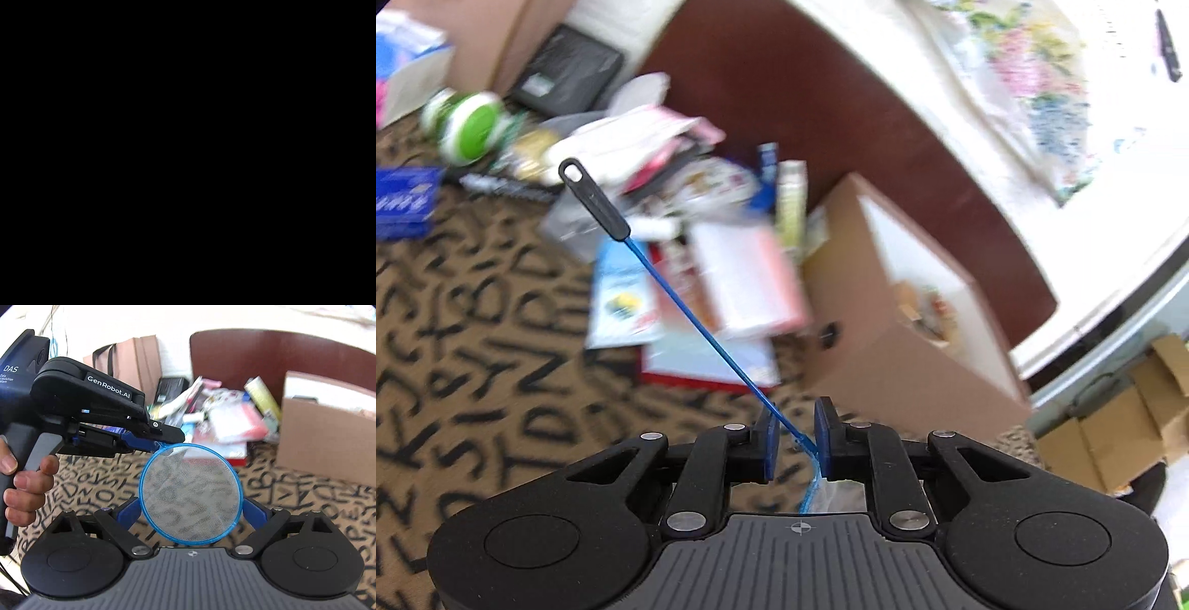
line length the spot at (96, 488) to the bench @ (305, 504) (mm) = 320
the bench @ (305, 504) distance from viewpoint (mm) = 192
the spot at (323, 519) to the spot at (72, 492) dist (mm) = 340
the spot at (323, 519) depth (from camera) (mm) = 69
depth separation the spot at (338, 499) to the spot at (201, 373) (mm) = 328
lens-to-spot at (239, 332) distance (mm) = 388
